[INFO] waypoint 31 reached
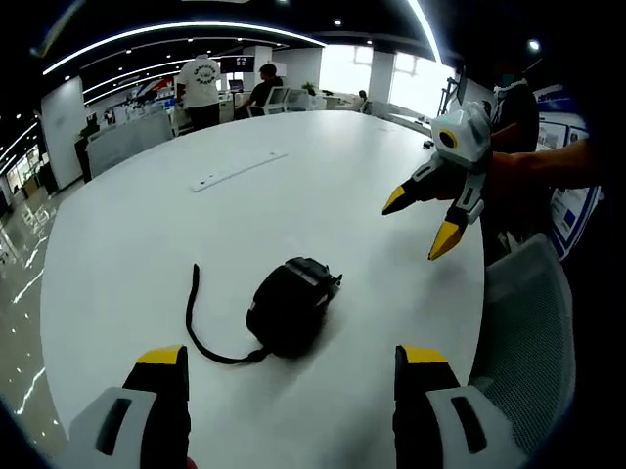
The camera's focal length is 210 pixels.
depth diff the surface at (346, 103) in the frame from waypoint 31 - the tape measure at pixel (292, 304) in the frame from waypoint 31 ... 4.044 meters
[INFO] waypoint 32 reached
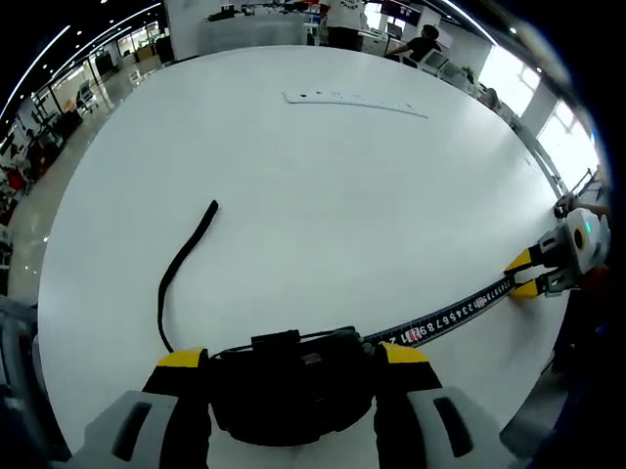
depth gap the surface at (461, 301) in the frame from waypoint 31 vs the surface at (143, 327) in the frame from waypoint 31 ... 0.058 meters
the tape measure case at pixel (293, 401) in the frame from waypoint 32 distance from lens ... 0.065 meters
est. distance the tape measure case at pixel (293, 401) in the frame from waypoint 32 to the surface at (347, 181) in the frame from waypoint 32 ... 0.198 meters
